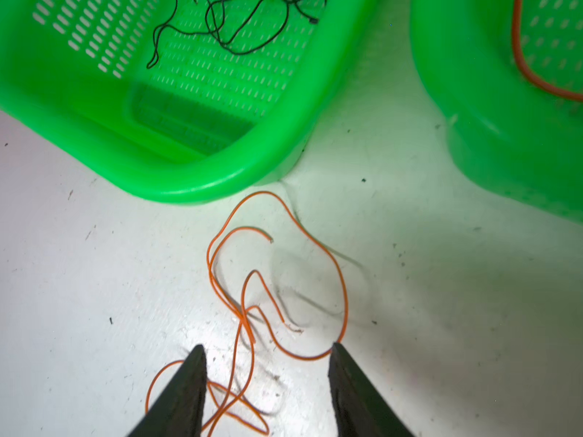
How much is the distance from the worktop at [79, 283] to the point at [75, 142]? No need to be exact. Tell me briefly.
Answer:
Roughly 17 cm in a straight line.
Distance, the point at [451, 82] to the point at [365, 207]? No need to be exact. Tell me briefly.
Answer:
About 10 cm apart.
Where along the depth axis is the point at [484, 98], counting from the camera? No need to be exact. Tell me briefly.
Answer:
The point at [484, 98] sits about 7 cm away.
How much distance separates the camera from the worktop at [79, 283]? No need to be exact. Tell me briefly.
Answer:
Roughly 21 cm from the viewpoint.
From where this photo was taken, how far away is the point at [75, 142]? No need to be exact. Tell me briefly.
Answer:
11 cm or so.
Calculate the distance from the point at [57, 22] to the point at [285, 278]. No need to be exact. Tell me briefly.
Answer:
Looks like 27 cm.
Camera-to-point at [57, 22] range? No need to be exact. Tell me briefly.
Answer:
The depth is 18 cm.
